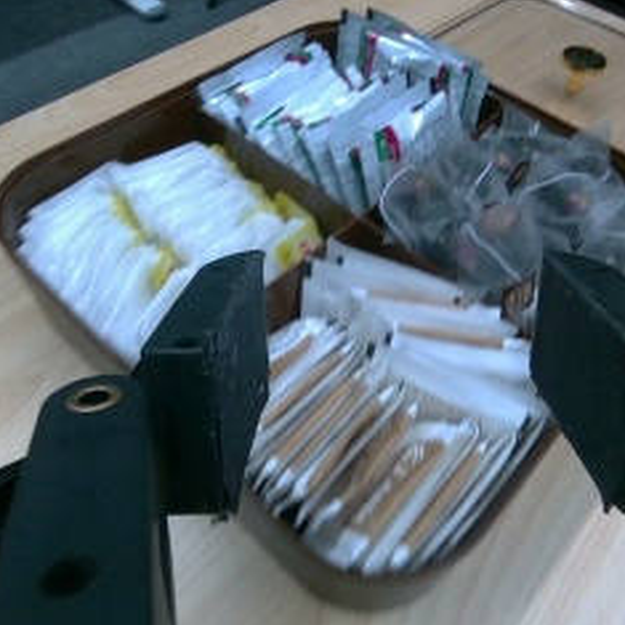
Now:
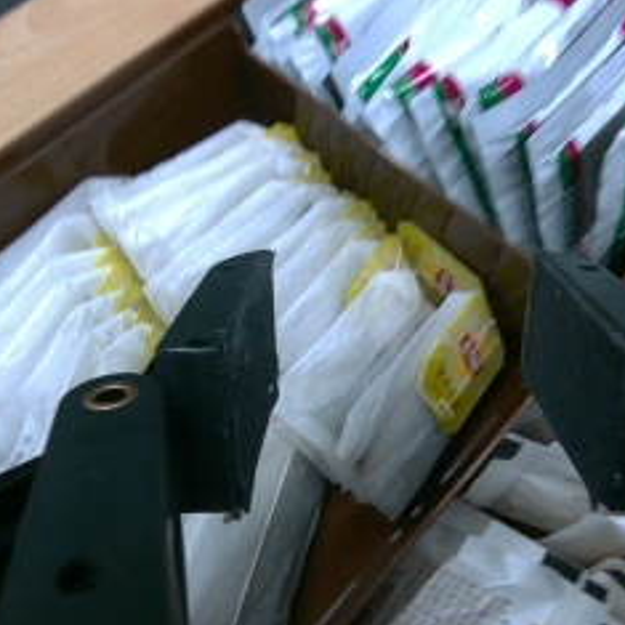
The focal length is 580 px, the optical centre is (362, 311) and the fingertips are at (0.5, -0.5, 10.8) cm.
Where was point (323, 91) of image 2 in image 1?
[236, 125]
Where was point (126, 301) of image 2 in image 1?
[126, 219]
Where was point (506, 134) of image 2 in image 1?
[322, 142]
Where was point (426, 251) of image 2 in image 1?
[290, 206]
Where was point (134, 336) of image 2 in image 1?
[128, 232]
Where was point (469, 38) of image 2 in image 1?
[314, 105]
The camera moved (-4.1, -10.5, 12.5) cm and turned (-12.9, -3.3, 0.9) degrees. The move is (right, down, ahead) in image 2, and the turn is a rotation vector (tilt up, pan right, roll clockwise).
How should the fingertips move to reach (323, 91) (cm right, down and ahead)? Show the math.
Same point in image 1: (236, 125)
Lens distortion: small
Without the rotation = (236, 125) rotated by (12.9, 3.3, -0.9) degrees = (255, -28)
Shift in y = -28 - 91 = -119 px
Pixels from centre = -28 - 311 = -339 px
Depth = (focal length × move down - pixels from centre × move ahead) / shift = (580 × (-10.5) - (-339) × 12.5) / (-119) = (-6090 - (-4237.5)) / (-119) = -1852.5 / (-119) = 15.6 cm
Right of the camera = (x - centre x) × depth / focal length = (323 - 362) × 15.6 / 580 = -1.0 cm
Down from the camera = (y - centre y) × depth / focal length = (91 - 311) × 15.6 / 580 = -5.9 cm
From the fingertips = (right, down, depth) - fingertips = (-1.0, -5.9, 15.6) - (0.5, -0.5, 10.8) = (-1.5, -5.4, 4.8) cm
Is that point where the fingertips would close? no
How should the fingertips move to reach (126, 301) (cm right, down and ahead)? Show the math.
Same point in image 1: (126, 219)
Lens distortion: small
Without the rotation = (126, 219) rotated by (12.9, 3.3, -0.9) degrees = (148, 85)
Shift in y = 85 - 301 = -216 px
Pixels from centre = 85 - 311 = -226 px
Depth = (focal length × move down - pixels from centre × move ahead) / shift = (580 × (-10.5) - (-226) × 12.5) / (-216) = (-6090 - (-2825)) / (-216) = -3265 / (-216) = 15.1 cm
Right of the camera = (x - centre x) × depth / focal length = (126 - 362) × 15.1 / 580 = -6.1 cm
Down from the camera = (y - centre y) × depth / focal length = (301 - 311) × 15.1 / 580 = -0.3 cm
From the fingertips = (right, down, depth) - fingertips = (-6.1, -0.3, 15.1) - (0.5, -0.5, 10.8) = (-6.6, 0.2, 4.3) cm
Is that point where the fingertips would close? no
